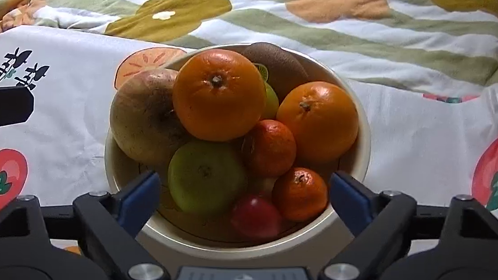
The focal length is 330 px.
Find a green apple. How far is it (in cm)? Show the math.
Position in the image: (205, 176)
Edges: (169, 190), (241, 161)
Size in pixels = √((241 - 169)² + (190 - 161)²) = 78 px
True size ≈ 5.1 cm
Distance = focal length × true size / size in pixels = 330 × 5.1 / 78 = 21.6 cm
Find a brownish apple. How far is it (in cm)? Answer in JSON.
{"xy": [141, 119], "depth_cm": 21.8}
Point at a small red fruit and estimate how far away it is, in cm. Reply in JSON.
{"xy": [255, 217], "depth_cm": 19.6}
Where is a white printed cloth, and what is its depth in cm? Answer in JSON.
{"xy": [58, 107], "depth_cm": 32.4}
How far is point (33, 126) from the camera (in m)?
0.307
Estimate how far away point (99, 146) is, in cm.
28.4
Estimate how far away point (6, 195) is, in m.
0.248
